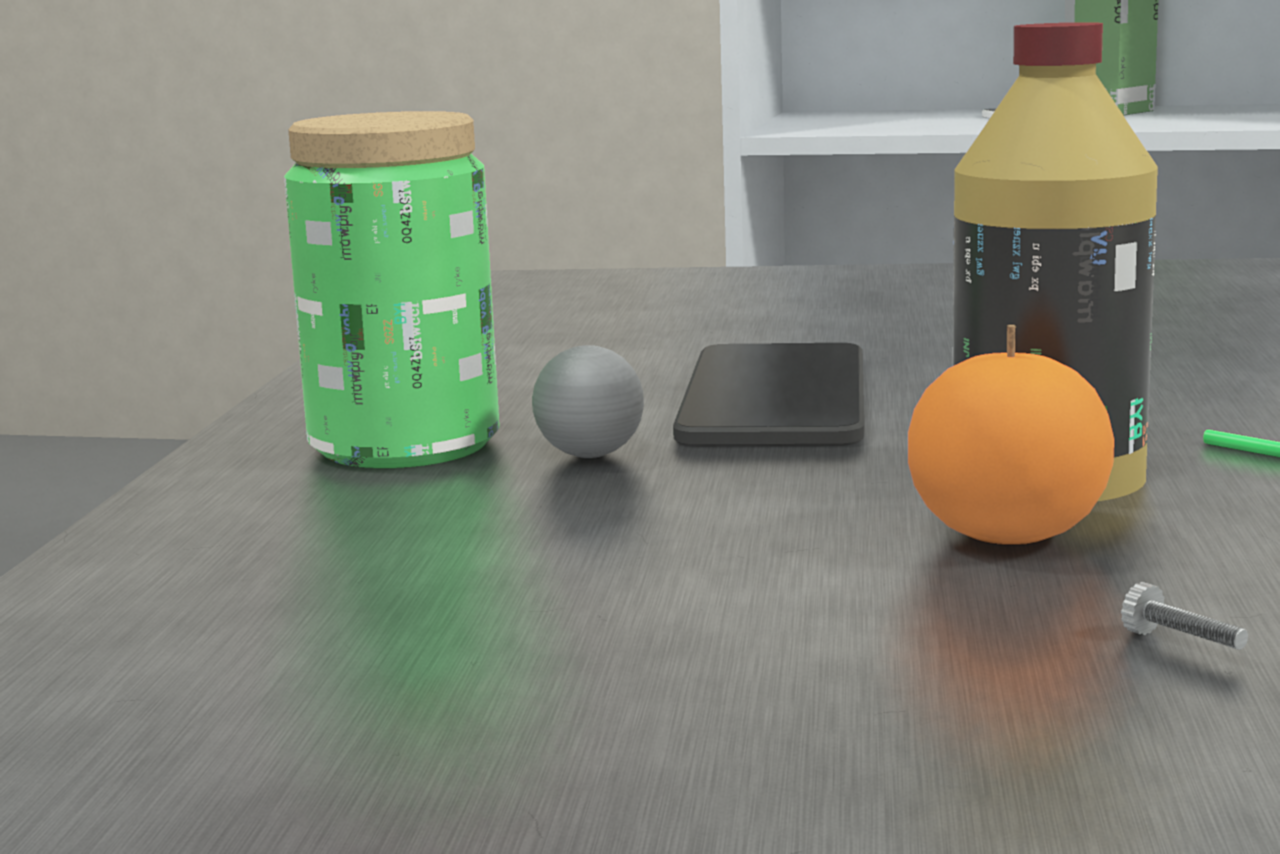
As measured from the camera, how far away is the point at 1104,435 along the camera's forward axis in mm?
562

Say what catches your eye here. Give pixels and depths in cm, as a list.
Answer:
- jar (392, 287): 67.3 cm
- ball (588, 401): 67.6 cm

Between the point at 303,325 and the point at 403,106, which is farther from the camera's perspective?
the point at 403,106

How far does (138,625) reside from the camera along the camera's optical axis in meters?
0.538

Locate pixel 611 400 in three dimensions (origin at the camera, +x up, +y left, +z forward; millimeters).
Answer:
(10, 11, 678)

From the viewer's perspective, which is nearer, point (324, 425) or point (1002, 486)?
point (1002, 486)

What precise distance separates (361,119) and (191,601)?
0.227 metres

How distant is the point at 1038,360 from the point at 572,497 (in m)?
0.178

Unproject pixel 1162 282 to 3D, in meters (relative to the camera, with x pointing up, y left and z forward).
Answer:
(0.082, -0.298, 1.012)

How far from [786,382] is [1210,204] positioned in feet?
4.171

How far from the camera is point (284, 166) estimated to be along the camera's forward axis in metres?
4.185

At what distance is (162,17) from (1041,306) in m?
3.879

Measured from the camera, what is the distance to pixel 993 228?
1.993 feet

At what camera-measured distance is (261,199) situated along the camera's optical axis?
4220 mm

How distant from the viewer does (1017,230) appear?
0.602 m

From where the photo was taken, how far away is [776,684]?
1.565 ft

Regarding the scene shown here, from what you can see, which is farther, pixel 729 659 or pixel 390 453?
pixel 390 453

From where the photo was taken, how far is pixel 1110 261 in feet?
1.972
